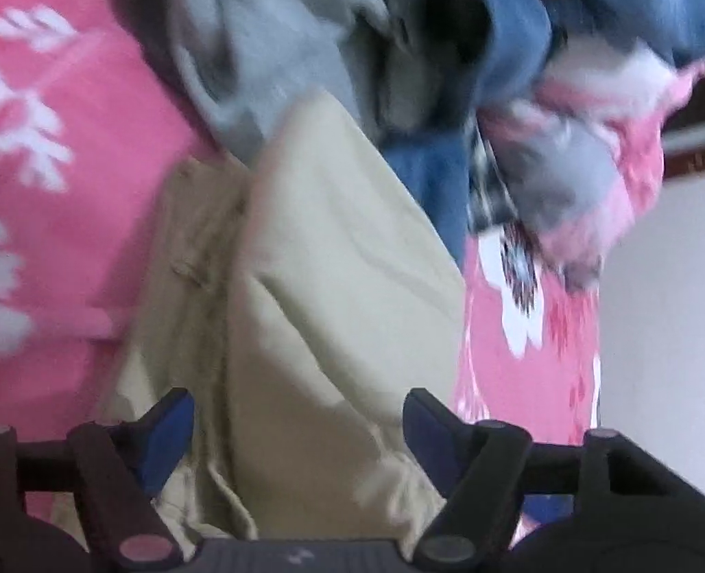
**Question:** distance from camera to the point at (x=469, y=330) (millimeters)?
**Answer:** Roughly 485 mm.

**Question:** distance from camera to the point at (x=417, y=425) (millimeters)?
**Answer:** Roughly 126 mm.

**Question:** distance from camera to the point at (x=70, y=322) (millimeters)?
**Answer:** Roughly 169 mm.

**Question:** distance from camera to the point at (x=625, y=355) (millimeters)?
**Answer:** Roughly 1713 mm.

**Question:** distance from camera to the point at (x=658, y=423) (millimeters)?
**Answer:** Roughly 1518 mm.

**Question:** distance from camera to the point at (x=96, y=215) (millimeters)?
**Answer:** Roughly 193 mm.

